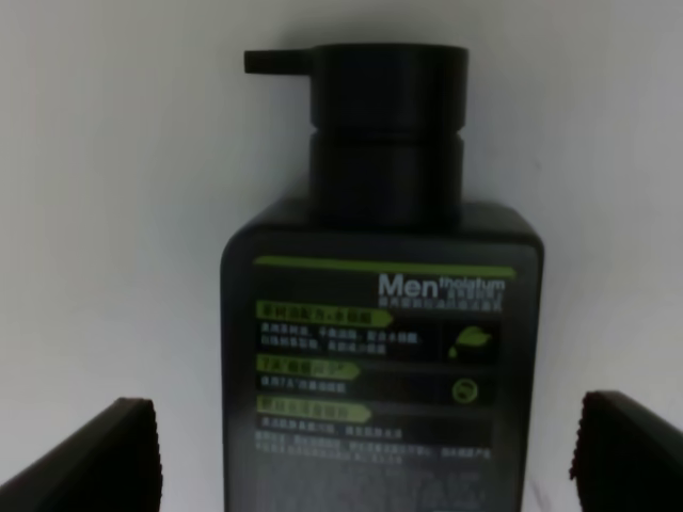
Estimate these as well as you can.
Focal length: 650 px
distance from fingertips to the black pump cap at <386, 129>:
0.056 meters
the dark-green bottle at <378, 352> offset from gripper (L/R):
right: 0.003 meters
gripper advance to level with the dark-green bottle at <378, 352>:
0.008 meters
